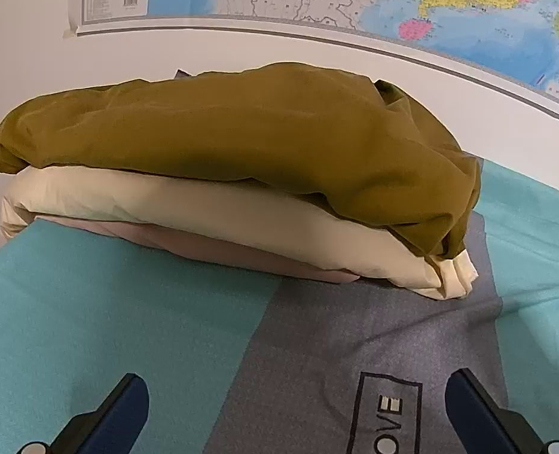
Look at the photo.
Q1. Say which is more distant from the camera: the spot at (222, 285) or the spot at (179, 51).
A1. the spot at (179, 51)

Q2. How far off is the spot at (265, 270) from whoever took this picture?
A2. The camera is 10.0 inches from the spot at (265, 270).

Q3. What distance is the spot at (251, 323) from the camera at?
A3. Maybe 8.6 inches.

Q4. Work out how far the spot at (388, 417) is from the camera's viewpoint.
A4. I'd say 6.8 inches.

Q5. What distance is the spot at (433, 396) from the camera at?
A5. It's 7.3 inches away.

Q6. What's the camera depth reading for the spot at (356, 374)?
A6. The depth is 7.6 inches.

